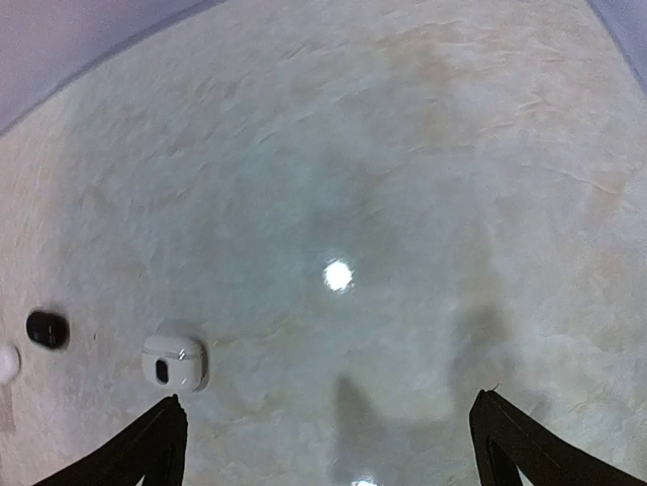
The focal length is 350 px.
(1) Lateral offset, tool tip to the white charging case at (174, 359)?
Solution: 4.4 in to the left
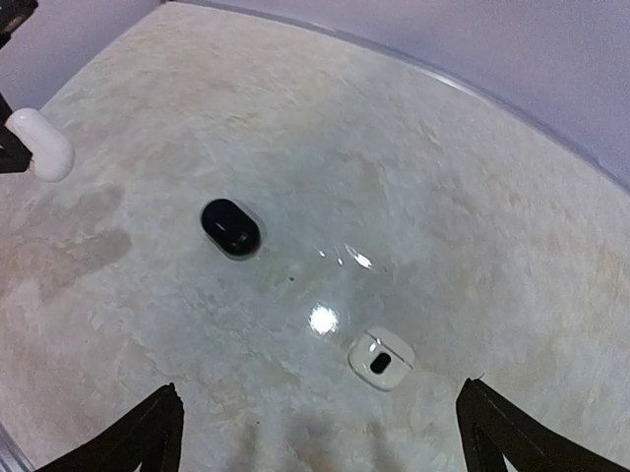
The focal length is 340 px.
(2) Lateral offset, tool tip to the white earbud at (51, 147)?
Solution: 7.6 in to the left
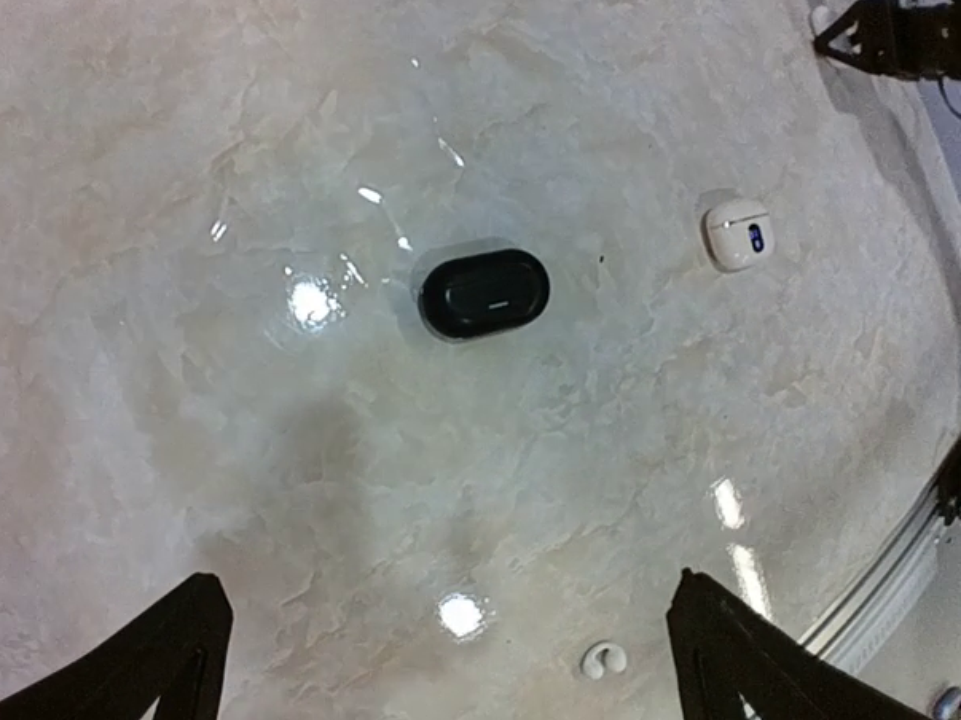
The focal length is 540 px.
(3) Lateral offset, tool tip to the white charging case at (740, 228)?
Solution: 7.3 in to the right
